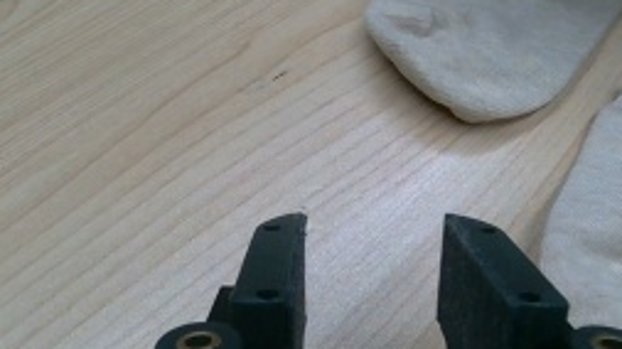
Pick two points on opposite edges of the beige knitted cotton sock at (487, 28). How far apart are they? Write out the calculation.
True span: about 8.7 cm
Opposite edges: (367, 28), (608, 28)
Apparent span = 608 - 367 = 241 px
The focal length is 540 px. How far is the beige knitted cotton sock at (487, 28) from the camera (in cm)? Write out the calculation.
Distance = focal length * true span / apparent span = 540 * 8.7 / 241 = 19.5 cm
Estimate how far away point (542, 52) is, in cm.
18.7
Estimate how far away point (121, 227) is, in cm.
15.7
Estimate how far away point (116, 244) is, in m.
0.154
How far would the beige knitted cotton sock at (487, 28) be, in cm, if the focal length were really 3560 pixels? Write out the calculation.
Distance = focal length * true span / apparent span = 3560 * 8.7 / 241 = 128.5 cm
